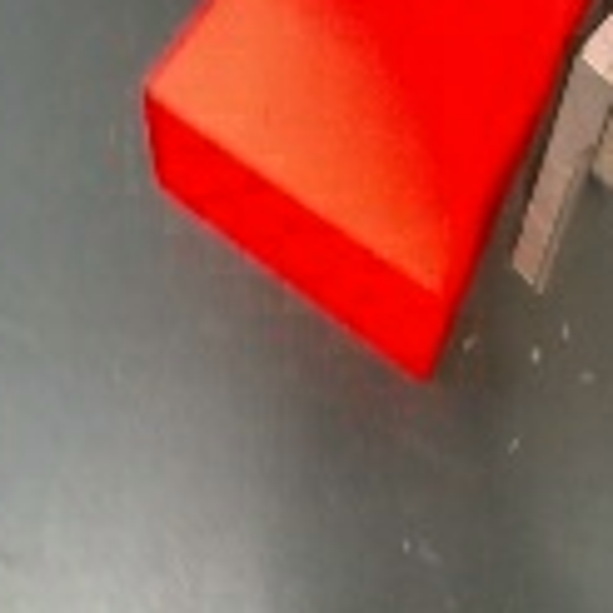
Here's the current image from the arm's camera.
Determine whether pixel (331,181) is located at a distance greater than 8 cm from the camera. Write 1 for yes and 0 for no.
1

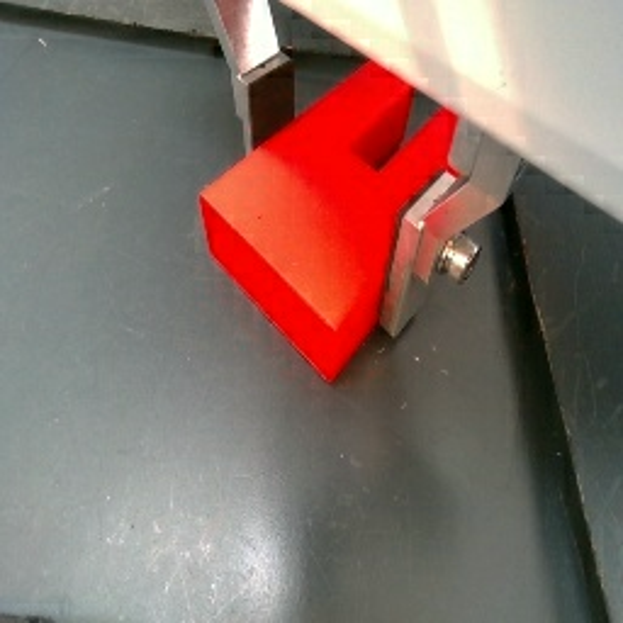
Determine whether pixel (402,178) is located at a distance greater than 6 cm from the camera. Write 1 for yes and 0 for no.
1

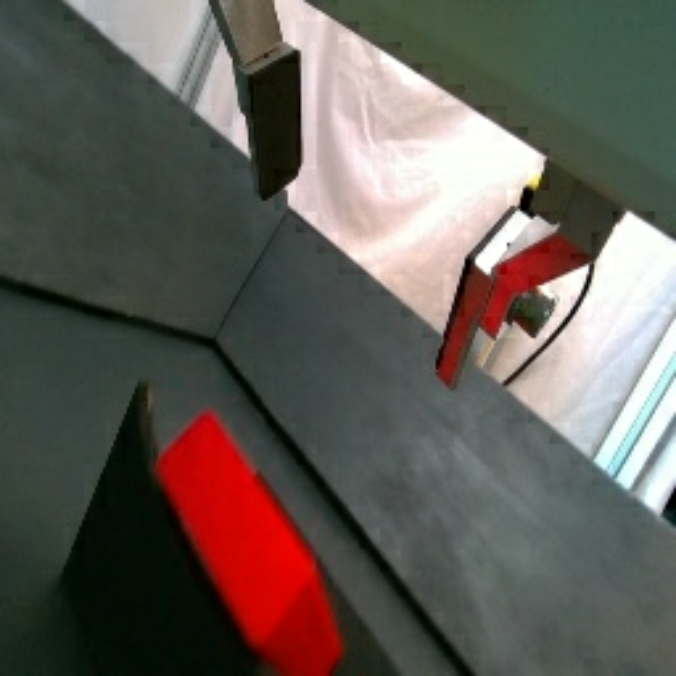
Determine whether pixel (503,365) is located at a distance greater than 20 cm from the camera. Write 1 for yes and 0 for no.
1

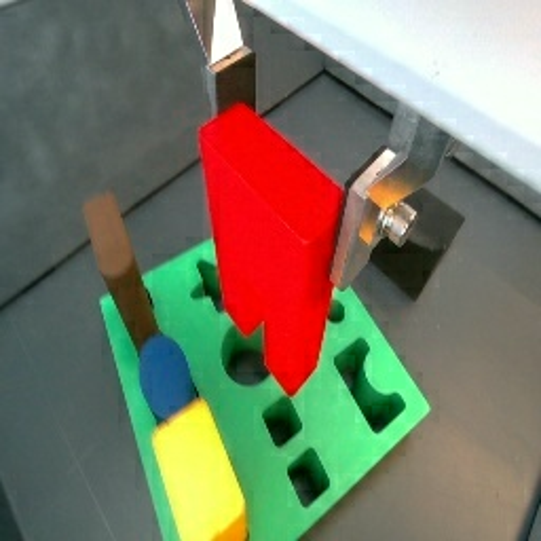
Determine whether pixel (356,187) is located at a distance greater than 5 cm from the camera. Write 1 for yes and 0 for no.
1

